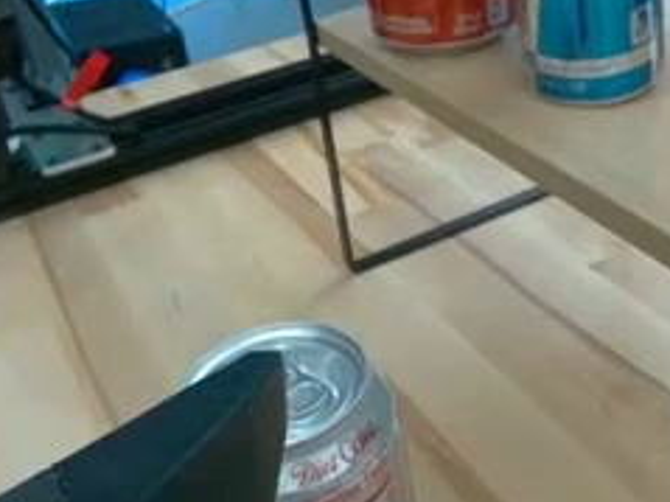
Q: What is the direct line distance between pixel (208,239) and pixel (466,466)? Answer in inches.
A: About 10 in.
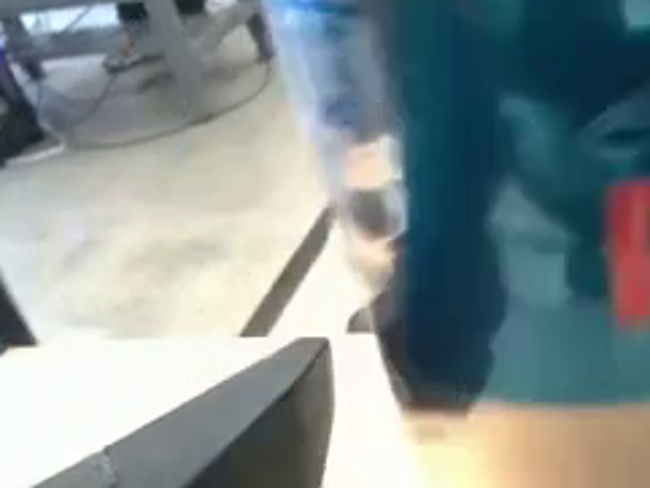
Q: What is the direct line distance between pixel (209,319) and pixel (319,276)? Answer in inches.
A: About 10 in.
